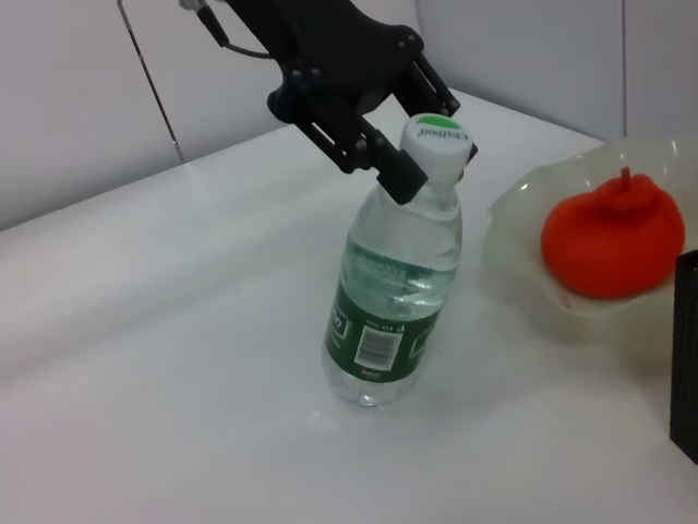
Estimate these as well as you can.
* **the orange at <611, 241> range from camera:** 41.2 cm
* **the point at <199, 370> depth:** 47.6 cm
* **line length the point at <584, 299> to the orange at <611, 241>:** 4.7 cm
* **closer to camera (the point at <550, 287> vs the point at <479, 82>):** the point at <550, 287>
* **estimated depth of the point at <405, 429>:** 38.5 cm
